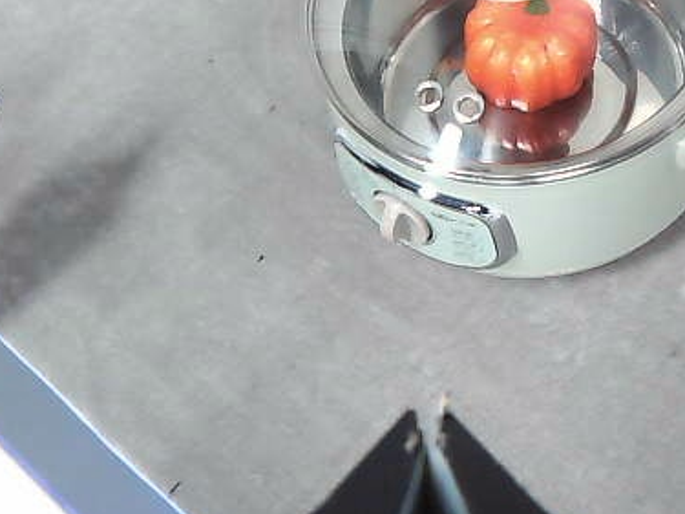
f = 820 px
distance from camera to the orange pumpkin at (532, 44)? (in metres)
0.461 m
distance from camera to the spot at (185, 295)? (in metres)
0.576 m
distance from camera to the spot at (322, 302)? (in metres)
0.548 m
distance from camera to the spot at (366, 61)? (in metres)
0.510 m
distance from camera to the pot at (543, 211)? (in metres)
0.417 m
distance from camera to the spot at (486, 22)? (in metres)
0.477 m
